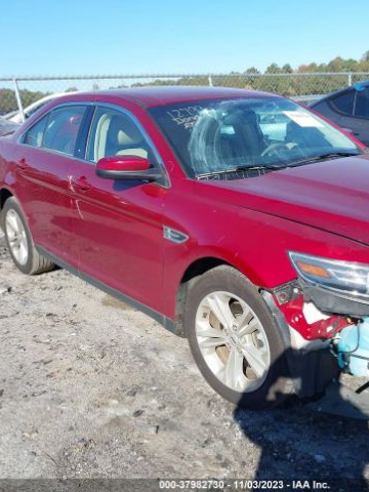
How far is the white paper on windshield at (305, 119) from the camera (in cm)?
409.0
